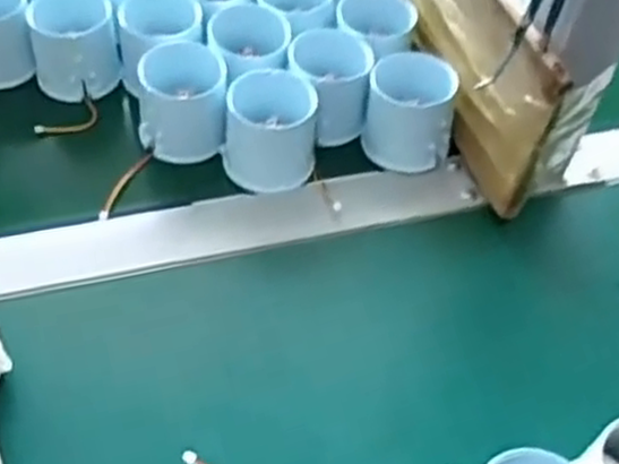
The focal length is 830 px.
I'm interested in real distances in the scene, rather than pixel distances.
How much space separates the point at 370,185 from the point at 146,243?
0.141m

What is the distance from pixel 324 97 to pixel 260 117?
0.045 meters

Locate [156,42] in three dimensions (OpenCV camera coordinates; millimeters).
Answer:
(-96, -119, 519)

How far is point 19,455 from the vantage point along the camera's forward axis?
0.382 metres

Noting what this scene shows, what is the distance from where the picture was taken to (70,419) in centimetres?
39.7

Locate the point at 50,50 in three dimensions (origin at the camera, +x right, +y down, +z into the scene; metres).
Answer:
(-0.164, -0.115, 0.523)

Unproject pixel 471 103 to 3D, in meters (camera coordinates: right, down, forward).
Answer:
(0.097, -0.077, 0.503)

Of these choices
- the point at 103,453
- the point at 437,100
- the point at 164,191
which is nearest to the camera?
the point at 103,453

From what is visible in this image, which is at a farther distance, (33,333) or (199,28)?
(199,28)

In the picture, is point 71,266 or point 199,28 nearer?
point 71,266

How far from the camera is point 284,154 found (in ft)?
1.657

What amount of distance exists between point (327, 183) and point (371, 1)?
0.446 ft

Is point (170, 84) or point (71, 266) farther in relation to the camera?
point (170, 84)

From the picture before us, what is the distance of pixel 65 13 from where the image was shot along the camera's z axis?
1.764ft

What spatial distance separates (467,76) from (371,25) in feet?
0.285

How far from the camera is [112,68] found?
1.787ft

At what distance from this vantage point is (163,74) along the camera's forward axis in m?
0.508

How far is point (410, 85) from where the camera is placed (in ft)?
1.683

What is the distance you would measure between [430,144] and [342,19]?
0.107 m

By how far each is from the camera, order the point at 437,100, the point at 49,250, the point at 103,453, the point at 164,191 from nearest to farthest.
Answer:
the point at 103,453 < the point at 49,250 < the point at 437,100 < the point at 164,191

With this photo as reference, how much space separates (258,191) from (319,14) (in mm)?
131

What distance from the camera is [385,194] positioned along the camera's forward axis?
512 mm

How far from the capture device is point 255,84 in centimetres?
49.8
